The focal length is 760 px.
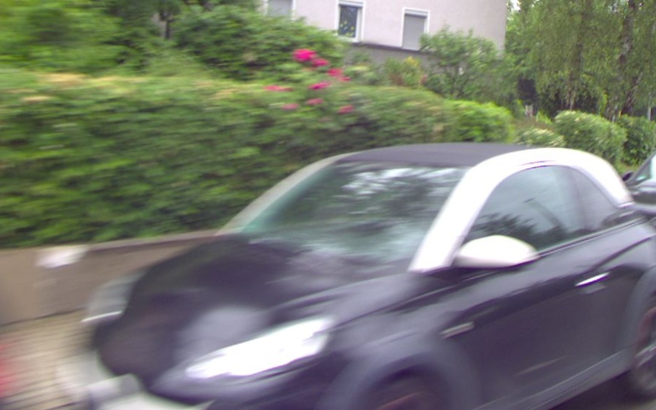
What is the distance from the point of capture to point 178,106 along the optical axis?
6299mm

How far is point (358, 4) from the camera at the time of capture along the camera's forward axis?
21944 mm

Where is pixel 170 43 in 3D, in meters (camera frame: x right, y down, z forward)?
(-2.14, -2.13, 10.26)

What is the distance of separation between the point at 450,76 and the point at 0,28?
12833mm

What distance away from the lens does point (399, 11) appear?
2217 cm

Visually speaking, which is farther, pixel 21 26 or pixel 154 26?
pixel 154 26

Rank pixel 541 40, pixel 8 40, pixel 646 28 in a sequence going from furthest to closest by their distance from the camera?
pixel 541 40, pixel 646 28, pixel 8 40

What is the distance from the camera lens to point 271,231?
13.7ft

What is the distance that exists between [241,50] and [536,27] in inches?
468

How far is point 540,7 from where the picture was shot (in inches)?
691

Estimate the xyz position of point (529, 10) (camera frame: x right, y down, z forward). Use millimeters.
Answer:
(4984, -4630, 18263)

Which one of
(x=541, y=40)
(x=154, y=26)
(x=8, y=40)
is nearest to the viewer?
(x=8, y=40)

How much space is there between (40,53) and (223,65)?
4140mm

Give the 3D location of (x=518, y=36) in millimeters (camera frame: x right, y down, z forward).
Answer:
(4873, -4143, 18936)

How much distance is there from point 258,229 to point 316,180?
494 millimetres

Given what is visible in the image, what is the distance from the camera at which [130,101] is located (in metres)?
6.01

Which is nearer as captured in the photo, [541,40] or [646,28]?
[646,28]

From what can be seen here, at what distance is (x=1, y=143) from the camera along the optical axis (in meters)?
5.69

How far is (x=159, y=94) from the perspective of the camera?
246 inches

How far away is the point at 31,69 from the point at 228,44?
349 centimetres

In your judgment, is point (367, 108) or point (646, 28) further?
point (646, 28)

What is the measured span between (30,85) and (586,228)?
4060 mm

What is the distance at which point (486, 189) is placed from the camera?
3.58m
